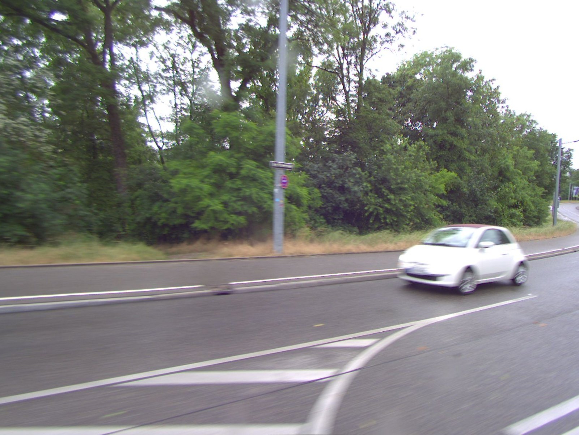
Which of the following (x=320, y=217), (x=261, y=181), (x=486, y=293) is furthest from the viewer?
(x=320, y=217)

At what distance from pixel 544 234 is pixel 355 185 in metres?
16.5

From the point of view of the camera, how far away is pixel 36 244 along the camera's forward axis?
11101mm

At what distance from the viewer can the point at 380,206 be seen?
19.7 metres

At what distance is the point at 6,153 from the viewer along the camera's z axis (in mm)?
11011

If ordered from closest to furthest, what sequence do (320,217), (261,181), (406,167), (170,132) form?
(261,181) < (170,132) < (320,217) < (406,167)

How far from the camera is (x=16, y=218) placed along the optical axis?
11.4 meters

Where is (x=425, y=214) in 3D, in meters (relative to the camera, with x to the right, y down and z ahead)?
(8.10, -0.17, 20.72)

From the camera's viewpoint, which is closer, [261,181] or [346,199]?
[261,181]

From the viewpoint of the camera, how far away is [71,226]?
14.1 meters

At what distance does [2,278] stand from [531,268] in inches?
471

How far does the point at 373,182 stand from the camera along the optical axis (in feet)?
67.5

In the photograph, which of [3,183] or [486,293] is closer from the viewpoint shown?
[486,293]

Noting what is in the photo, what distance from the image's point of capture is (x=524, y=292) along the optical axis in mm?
7272

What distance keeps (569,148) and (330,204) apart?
186ft

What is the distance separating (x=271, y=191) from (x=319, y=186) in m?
7.05

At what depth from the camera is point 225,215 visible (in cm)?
1348

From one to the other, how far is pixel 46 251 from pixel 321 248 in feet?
26.1

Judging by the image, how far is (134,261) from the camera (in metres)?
9.31

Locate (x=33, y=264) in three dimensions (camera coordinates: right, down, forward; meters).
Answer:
(-5.85, 1.03, 8.61)

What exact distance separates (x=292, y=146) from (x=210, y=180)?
4.74 m

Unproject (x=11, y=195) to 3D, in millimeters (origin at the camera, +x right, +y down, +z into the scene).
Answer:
(-8927, -689, 12160)
